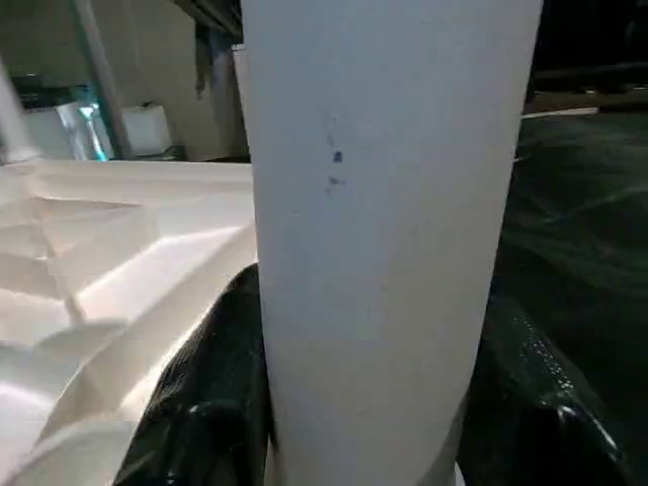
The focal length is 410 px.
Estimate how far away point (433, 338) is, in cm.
5.9
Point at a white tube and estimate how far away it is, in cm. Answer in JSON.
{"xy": [386, 101], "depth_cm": 4.5}
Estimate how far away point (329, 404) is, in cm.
6.4
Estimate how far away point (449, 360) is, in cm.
6.2
